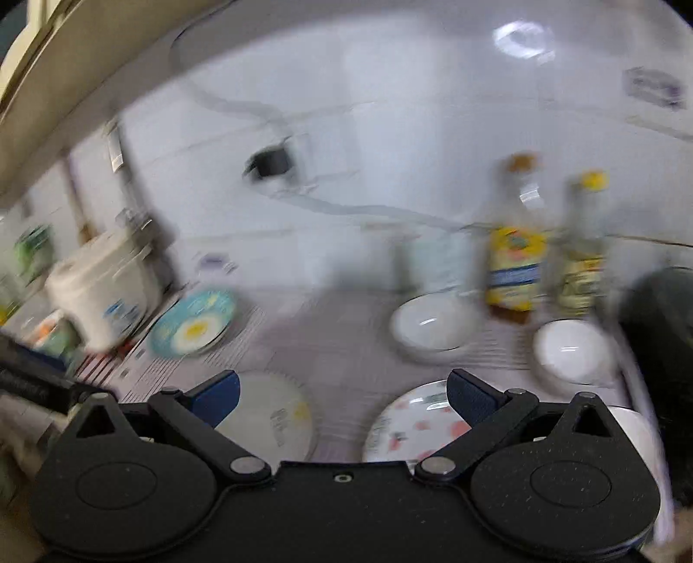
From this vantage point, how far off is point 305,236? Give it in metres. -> 0.583
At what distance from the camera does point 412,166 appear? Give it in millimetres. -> 453
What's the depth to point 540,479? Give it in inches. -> 1.8
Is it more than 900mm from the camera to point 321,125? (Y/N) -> N
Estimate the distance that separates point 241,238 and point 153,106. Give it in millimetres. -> 358
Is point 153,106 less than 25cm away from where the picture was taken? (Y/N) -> N
